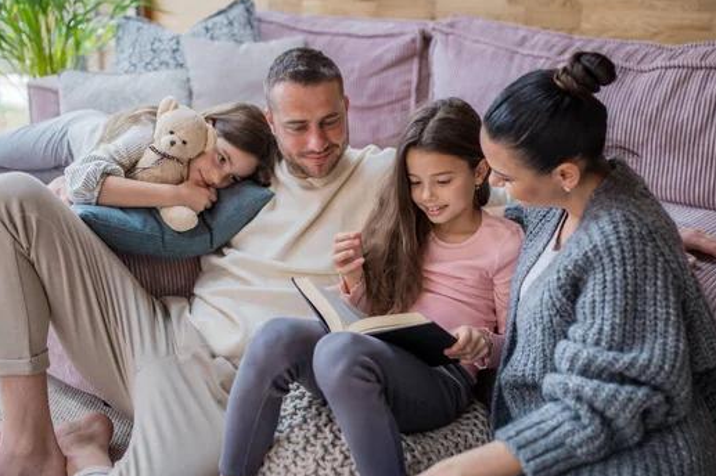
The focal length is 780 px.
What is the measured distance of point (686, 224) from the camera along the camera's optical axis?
65.9 inches

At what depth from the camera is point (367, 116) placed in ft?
7.85

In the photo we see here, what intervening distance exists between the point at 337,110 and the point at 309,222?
0.85 ft

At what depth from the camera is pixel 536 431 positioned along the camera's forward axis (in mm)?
1091

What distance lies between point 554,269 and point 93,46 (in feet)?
9.29

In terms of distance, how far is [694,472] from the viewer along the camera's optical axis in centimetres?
110

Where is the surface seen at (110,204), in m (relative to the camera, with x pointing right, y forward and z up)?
(-0.56, 1.76, 0.08)

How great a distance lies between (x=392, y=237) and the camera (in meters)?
1.55

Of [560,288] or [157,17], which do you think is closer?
[560,288]

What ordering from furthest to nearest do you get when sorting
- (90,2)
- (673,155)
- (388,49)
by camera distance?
1. (90,2)
2. (388,49)
3. (673,155)

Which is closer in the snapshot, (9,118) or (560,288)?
(560,288)

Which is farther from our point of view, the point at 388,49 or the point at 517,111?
the point at 388,49

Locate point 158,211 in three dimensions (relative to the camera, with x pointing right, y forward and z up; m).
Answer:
(-0.46, 1.80, 0.06)

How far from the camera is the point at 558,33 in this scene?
2.12 metres

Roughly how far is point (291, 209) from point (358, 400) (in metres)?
0.65

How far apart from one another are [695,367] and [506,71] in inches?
44.6

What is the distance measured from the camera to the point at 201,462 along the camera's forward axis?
4.82ft

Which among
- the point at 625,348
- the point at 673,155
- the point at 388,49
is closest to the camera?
the point at 625,348

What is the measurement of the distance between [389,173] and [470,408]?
0.50 meters

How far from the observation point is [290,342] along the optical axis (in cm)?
136

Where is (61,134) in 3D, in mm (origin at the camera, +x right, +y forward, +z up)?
(-842, 2229, 293)

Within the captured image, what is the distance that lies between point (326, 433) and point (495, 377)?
36cm

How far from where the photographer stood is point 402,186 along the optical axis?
152 cm
